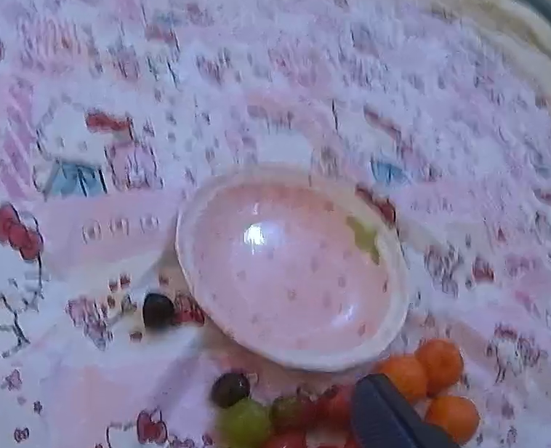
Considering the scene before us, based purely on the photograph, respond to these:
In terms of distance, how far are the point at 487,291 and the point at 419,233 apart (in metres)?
0.10

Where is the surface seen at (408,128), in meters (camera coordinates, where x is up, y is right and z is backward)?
(0.121, 0.176, -0.552)

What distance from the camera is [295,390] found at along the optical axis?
0.30 m

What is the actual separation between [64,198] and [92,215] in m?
0.03

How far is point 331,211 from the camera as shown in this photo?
1.376ft

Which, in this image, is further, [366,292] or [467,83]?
[467,83]

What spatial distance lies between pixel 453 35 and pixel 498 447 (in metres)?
0.88

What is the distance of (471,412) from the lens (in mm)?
284

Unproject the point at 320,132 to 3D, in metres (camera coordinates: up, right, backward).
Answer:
(0.100, 0.052, -0.485)

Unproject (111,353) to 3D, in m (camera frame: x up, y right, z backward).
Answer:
(-0.081, -0.100, -0.257)

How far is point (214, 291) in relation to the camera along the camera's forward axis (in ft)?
1.06

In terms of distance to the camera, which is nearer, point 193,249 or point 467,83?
point 193,249

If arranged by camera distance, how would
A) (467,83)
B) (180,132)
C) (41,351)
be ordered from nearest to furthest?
(41,351), (180,132), (467,83)

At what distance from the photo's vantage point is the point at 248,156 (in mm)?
426

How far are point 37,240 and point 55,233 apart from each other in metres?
0.02

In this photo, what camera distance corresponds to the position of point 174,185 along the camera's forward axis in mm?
368

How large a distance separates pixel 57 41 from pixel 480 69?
2.578ft

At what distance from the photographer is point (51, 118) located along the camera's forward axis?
0.37 metres

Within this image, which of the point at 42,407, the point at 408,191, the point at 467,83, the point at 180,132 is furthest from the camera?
the point at 467,83

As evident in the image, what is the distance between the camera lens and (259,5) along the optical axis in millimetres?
697

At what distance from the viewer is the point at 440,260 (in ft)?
1.39

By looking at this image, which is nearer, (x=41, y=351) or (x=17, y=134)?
(x=41, y=351)

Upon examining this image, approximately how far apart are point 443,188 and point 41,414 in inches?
17.69
